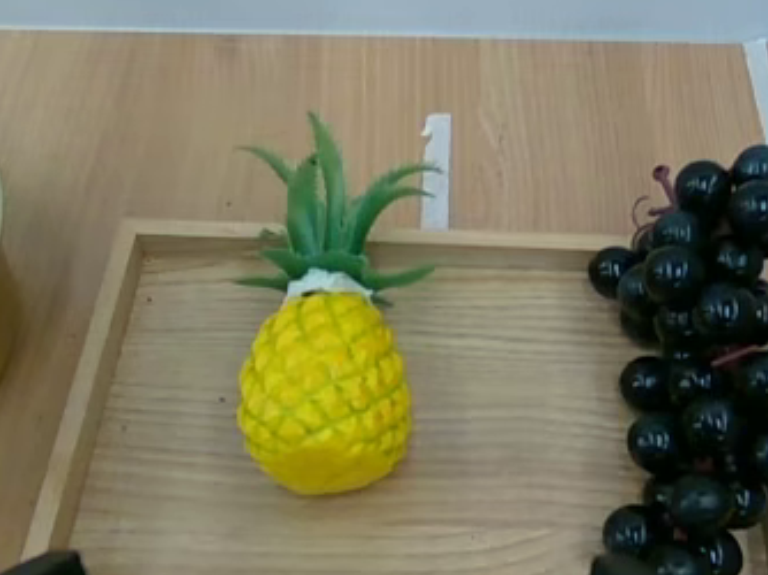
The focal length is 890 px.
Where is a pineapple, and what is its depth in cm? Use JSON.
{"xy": [325, 412], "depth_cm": 27.9}
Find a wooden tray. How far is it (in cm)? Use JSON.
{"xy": [472, 543], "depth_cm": 31.4}
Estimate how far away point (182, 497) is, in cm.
32.2
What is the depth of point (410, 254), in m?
0.369
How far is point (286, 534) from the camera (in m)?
0.315
